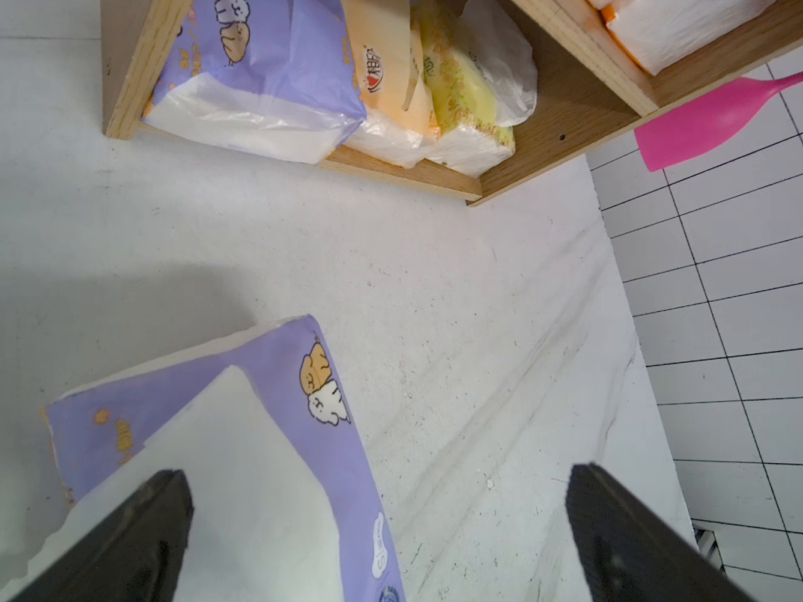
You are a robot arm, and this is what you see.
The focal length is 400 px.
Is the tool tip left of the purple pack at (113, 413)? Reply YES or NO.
NO
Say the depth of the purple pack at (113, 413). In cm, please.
12.4 cm
